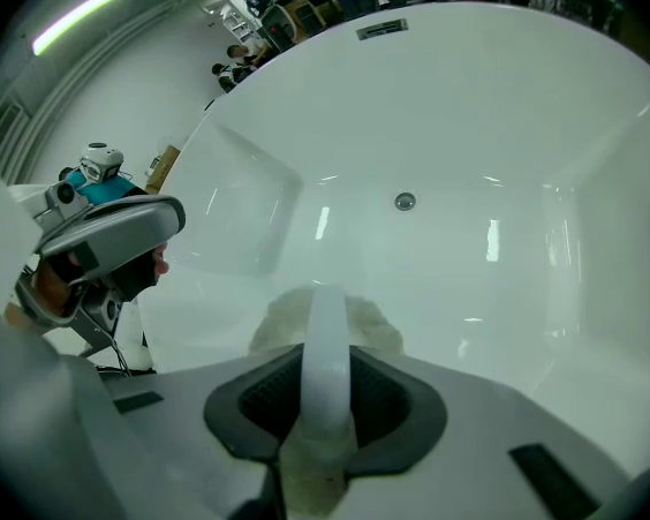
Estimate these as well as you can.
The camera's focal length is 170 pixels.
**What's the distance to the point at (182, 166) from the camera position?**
Approximately 0.504 metres

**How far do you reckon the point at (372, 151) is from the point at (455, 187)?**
Approximately 0.268 metres

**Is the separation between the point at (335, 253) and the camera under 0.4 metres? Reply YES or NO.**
NO

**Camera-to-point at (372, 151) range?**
Approximately 0.466 metres

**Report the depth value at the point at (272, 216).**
Approximately 0.700 metres

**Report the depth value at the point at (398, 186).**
Approximately 0.507 metres

